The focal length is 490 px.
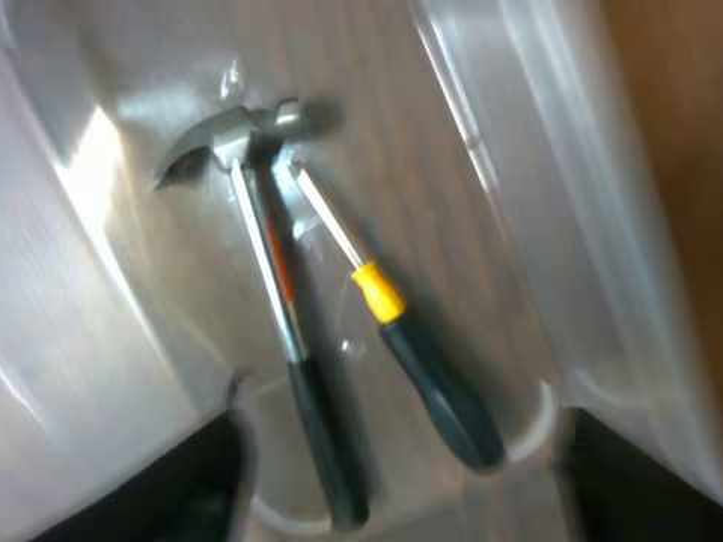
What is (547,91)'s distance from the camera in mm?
187

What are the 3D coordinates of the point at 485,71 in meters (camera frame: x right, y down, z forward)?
(0.049, -0.079, 0.188)

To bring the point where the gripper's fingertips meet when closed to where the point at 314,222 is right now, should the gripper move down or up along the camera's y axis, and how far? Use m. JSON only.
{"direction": "up", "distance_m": 0.055}

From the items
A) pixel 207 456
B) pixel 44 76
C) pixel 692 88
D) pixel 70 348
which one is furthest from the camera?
pixel 70 348

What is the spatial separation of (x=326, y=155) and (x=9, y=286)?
0.489 feet

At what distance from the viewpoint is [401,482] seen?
0.227 m

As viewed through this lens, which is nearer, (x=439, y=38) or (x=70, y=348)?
(x=439, y=38)

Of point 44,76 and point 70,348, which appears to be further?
point 70,348

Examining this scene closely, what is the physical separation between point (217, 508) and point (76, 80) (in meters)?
0.183

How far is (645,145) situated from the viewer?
188 mm

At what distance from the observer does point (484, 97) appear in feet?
0.623

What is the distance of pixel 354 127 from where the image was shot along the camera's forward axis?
0.196 metres

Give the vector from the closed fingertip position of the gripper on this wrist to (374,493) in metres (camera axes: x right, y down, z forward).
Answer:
(-0.001, 0.070, 0.135)

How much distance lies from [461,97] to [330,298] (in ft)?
0.324

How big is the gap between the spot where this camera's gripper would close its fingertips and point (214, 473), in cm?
3.4

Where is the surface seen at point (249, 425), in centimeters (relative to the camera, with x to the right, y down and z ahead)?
(-5.0, 7.0, 22.7)

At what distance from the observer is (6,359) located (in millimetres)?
230

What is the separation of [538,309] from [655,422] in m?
0.078

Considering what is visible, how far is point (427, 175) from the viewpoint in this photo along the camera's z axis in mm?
198

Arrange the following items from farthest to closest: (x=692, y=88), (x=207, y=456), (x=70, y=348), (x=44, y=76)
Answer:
(x=70, y=348), (x=44, y=76), (x=692, y=88), (x=207, y=456)

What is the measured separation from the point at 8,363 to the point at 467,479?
0.702 feet

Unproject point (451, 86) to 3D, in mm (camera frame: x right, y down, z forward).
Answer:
(36, -73, 190)

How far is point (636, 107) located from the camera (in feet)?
0.610

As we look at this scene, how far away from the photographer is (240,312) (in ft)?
0.711

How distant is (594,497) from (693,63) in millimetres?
182

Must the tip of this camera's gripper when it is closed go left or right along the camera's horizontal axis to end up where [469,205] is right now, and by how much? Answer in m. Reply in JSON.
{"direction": "right", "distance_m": 0.037}

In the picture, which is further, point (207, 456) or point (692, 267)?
point (692, 267)
